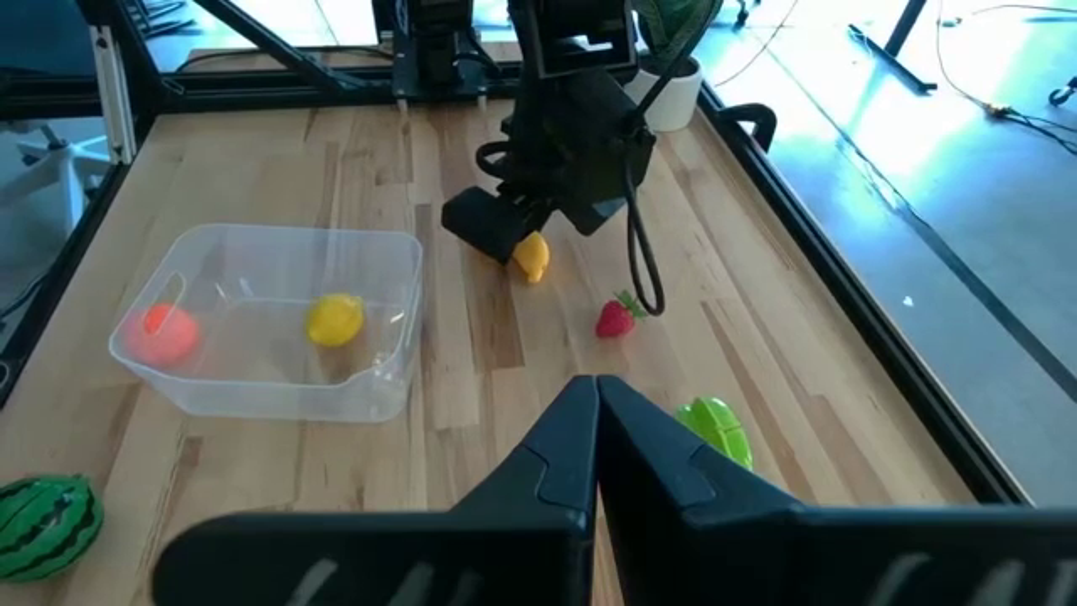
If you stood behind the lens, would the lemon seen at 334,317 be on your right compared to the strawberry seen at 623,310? No.
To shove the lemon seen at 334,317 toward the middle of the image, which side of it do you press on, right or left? Left.
